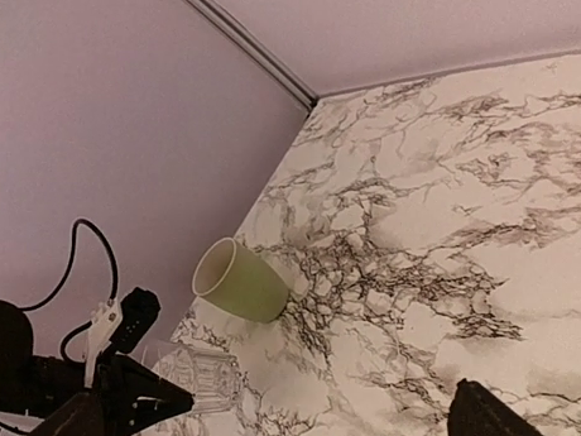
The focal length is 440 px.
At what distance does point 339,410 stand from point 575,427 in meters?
0.220

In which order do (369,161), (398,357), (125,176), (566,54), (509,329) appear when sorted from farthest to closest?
(125,176) > (369,161) > (566,54) > (398,357) > (509,329)

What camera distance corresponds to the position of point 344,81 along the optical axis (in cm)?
77.6

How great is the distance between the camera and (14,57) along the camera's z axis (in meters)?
0.595

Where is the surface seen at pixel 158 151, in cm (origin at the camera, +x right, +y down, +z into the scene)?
(-23.7, -11.9, 75.3)

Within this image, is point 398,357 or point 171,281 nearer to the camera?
point 398,357

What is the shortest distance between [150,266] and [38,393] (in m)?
0.466

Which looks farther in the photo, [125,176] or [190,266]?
[190,266]

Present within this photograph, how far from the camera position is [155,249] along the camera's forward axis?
76.2 cm

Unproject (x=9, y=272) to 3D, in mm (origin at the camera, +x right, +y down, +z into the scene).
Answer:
(-471, 96, 625)

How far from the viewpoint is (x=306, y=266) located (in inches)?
22.07

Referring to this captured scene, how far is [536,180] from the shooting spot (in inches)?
14.38

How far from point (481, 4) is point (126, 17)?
59.1cm

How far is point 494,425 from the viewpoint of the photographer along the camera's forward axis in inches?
2.93

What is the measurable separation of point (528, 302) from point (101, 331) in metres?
0.348

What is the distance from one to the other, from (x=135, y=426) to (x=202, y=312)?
344mm

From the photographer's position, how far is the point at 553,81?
0.404m

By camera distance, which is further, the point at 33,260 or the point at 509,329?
the point at 33,260

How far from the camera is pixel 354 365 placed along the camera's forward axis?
0.408 metres

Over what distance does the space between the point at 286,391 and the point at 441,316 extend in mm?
191

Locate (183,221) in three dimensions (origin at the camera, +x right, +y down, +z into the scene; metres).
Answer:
(-0.196, 0.008, 0.787)

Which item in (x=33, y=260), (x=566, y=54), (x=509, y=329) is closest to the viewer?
(x=509, y=329)

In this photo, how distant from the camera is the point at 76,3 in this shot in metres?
0.639
